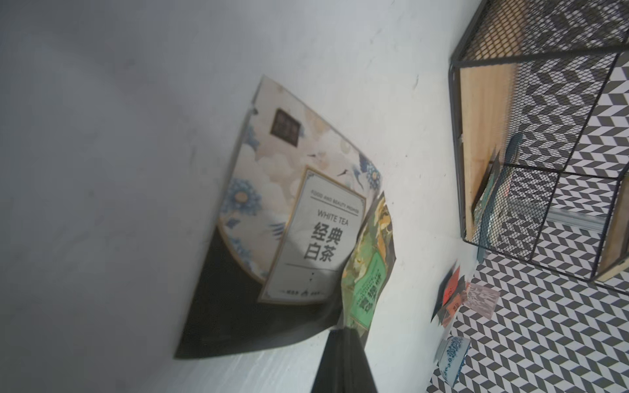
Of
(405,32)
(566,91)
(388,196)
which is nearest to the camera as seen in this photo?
(405,32)

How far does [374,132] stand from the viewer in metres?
0.118

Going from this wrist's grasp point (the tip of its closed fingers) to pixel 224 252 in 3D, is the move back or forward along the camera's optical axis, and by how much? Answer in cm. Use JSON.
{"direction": "back", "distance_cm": 2.3}

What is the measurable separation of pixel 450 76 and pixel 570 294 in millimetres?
845

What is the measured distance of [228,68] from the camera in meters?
0.059

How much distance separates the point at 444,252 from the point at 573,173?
0.564 meters

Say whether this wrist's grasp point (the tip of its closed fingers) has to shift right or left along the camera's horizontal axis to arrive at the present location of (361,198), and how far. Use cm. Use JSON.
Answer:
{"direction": "right", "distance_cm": 1.8}

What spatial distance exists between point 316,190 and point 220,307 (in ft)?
0.177

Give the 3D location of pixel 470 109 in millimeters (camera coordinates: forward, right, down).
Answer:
(203, 131, -84)

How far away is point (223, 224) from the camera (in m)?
0.070

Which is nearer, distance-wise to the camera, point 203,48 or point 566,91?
point 203,48

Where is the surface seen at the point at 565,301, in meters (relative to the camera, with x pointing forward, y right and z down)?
(0.640, 0.693, 0.257)

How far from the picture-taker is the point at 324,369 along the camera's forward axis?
0.221ft

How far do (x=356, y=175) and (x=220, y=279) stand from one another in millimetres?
75

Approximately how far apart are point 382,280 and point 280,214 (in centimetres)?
9.1

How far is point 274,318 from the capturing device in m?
0.094

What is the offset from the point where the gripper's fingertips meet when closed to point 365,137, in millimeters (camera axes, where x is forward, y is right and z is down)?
(17, 19, -83)

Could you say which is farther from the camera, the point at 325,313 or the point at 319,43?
the point at 325,313

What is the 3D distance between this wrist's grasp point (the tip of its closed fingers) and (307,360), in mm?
45

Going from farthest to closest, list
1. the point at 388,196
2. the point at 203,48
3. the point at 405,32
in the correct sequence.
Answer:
the point at 388,196 → the point at 405,32 → the point at 203,48

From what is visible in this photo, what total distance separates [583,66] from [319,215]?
0.650 meters

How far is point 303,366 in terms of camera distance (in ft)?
0.410

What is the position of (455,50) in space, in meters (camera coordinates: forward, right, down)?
(0.167, 0.096, -0.111)

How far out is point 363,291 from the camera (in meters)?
0.127

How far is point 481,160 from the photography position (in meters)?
0.287

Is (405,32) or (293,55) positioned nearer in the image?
(293,55)

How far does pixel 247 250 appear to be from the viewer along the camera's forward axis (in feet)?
0.257
